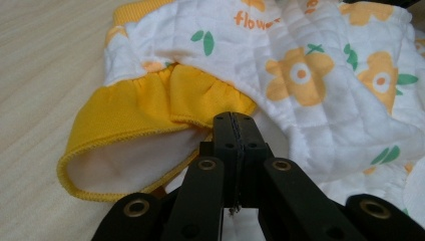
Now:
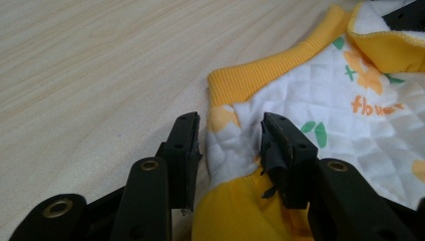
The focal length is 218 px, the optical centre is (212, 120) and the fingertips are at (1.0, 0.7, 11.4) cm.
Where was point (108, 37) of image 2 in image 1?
[35, 7]
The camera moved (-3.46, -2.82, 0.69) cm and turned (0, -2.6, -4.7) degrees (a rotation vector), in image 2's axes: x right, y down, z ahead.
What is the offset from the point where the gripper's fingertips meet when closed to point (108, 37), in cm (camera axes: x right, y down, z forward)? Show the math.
In image 1: (35, 7)
Lens distortion: small
With the camera's turn undone = (35, 7) rotated by (0, 2.6, 4.7) degrees = (60, -2)
Disparity in x = 60 − 108 = -48 px
Pixels from centre = 60 − 212 = -152 px
Depth = (focal length × move right − pixels from centre × move ahead) ÷ disparity = (218 × (-3.46) − (-152) × 0.69) ÷ (-48) = (-754.28 − (-104.88)) ÷ (-48) = -649.4 ÷ (-48) = 13.5 cm
Right of the camera = (x − centre x) × depth ÷ focal length = (108 − 212) × 13.5 ÷ 218 = -6.4 cm
Down from the camera = (y − centre y) × depth ÷ focal length = (37 − 120) × 13.5 ÷ 218 = -5.1 cm
From the fingertips = (right, down, depth) − fingertips = (-6.4, -5.1, 13.5) − (1.0, 0.7, 11.4) = (-7.4, -5.8, 2.1) cm
Between the fingers? no
